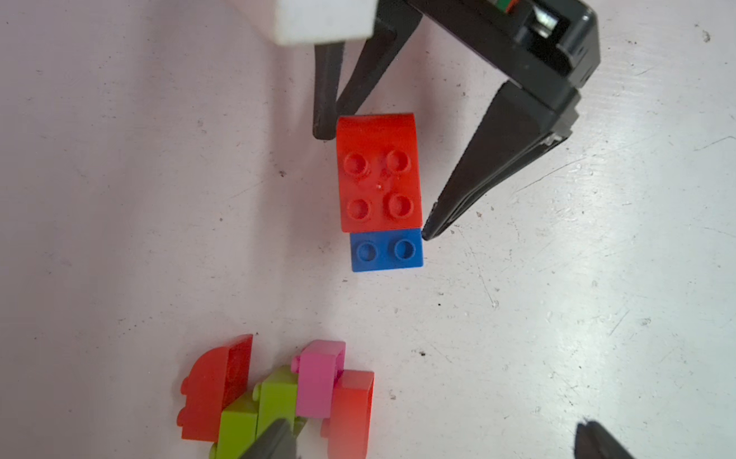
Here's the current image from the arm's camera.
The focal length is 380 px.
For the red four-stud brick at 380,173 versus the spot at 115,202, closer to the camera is the red four-stud brick at 380,173.
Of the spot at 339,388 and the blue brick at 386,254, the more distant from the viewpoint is the spot at 339,388.
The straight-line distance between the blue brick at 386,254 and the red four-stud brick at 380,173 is 3 cm.
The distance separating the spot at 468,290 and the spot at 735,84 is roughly 23 cm.
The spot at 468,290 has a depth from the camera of 23 cm.
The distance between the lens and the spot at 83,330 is 26 cm.
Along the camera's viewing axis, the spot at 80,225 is 27 cm out.
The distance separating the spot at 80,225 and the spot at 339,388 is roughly 19 cm.
